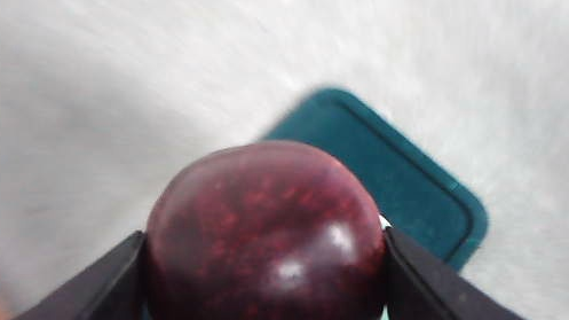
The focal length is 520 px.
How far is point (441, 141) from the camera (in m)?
0.403
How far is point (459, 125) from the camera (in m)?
0.411
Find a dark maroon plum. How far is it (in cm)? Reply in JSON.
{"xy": [266, 243], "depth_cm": 10.1}
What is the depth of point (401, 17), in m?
0.453
